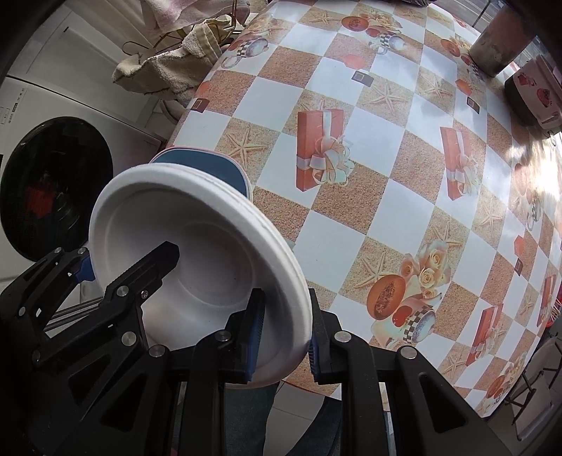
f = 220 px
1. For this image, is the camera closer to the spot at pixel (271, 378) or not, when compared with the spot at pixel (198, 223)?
yep
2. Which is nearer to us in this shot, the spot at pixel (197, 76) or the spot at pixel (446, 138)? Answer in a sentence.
The spot at pixel (446, 138) is the nearer one.
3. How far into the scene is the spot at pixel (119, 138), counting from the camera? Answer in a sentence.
The depth is 22.9 inches.
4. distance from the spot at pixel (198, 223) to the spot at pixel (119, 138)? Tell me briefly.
Just about 32.4 inches.
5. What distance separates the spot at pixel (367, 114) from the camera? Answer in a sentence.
The depth is 8.2 inches.
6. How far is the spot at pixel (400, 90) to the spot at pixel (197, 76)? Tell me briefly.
15.1 inches or so.
